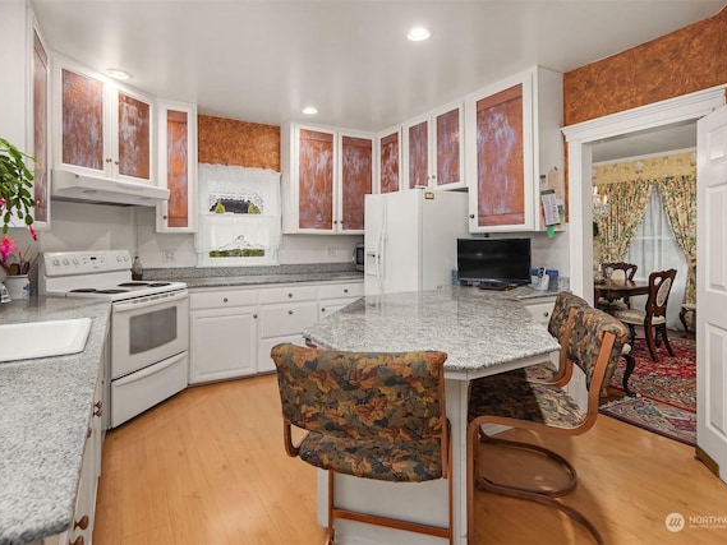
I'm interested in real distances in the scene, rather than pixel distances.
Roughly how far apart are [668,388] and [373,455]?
3.26 meters

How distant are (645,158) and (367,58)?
4.88m

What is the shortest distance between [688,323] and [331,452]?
5739 mm

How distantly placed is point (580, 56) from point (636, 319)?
2.75 metres

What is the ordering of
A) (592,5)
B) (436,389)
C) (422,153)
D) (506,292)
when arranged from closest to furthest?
(436,389) → (592,5) → (506,292) → (422,153)

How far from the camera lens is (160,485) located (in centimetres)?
210

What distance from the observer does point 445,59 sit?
2.91 meters

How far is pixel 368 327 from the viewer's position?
1.78 m

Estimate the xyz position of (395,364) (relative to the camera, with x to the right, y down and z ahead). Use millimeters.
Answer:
(80, 234, 1102)

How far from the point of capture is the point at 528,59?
9.70ft

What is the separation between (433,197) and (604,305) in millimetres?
2878

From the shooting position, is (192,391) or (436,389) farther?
(192,391)

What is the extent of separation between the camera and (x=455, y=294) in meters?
3.03

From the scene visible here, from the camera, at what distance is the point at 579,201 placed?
312cm

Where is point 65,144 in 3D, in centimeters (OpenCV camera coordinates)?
(-192, -82, 274)

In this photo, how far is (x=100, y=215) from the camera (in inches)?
135

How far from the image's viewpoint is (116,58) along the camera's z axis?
110 inches

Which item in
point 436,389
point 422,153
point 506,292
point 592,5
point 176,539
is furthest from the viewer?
point 422,153

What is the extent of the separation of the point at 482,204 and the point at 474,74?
98 cm

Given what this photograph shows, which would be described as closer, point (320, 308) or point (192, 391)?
point (192, 391)

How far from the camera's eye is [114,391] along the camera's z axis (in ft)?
8.73

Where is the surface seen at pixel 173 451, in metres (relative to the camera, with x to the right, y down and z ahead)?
(-1.10, 1.03, 2.46)

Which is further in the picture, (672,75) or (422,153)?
(422,153)
